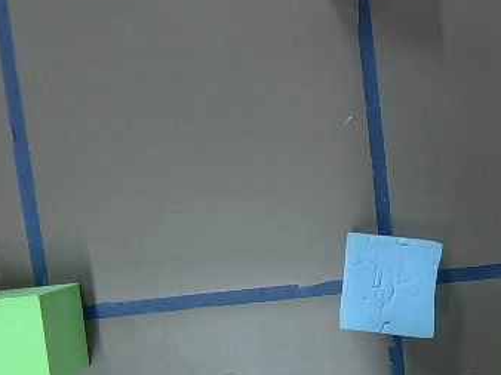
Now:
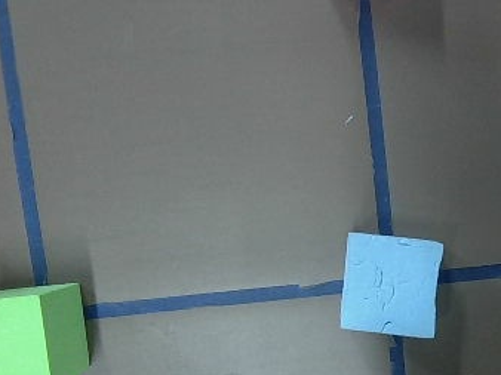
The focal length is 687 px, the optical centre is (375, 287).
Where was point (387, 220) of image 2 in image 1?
[386, 220]
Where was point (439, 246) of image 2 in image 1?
[438, 246]
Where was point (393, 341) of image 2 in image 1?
[392, 341]
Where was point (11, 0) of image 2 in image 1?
[10, 1]
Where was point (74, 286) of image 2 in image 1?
[74, 286]
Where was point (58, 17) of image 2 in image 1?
[58, 17]
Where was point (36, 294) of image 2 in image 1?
[35, 294]
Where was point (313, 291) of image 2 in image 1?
[313, 291]
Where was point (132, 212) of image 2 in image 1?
[132, 213]
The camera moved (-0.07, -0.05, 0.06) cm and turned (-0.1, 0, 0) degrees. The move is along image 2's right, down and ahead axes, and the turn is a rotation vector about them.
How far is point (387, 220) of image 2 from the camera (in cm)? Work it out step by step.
In image 1: (386, 220)
Lens distortion: small
Without the rotation = (386, 220) rotated by (0.1, 0, 0) degrees = (386, 219)
Shift in x = 386 - 387 = -1 px, too small to triangulate
Depth ≈ 47.7 cm
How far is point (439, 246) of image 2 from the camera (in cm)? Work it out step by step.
In image 1: (438, 246)
Lens distortion: small
Without the rotation = (438, 246) rotated by (0.1, 0, 0) degrees = (438, 245)
Shift in x = 438 - 439 = -1 px, too small to triangulate
Depth ≈ 42.1 cm
